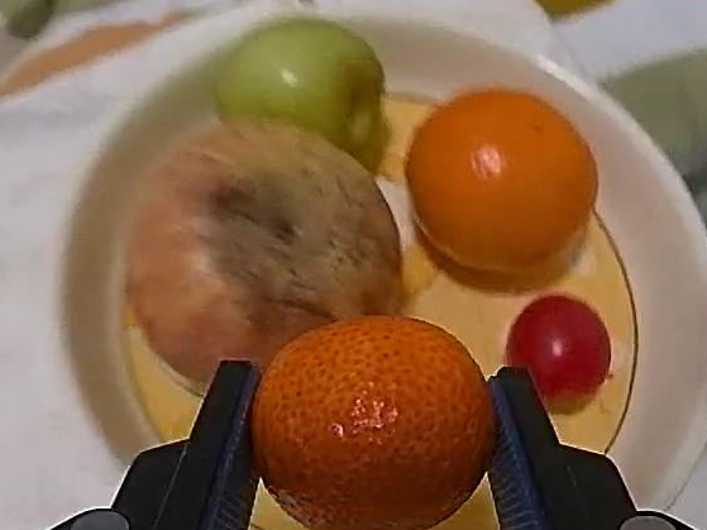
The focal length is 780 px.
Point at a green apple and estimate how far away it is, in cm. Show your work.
Position in the image: (301, 72)
Edge pixels: (228, 53), (382, 107)
Size in the image = sqrt((382 - 228)^2 + (107 - 53)^2) = 163 px
Physical size: about 5.0 cm
Depth = focal length * physical size / size in the image = 780 * 5.0 / 163 = 23.9 cm
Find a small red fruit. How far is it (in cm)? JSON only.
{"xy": [560, 348], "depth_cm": 21.1}
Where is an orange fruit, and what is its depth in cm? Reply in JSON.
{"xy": [500, 180], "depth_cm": 21.8}
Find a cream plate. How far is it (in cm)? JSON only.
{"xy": [687, 224], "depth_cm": 23.7}
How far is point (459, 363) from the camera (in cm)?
10.6
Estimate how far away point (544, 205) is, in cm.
22.0
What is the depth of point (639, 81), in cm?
47.7
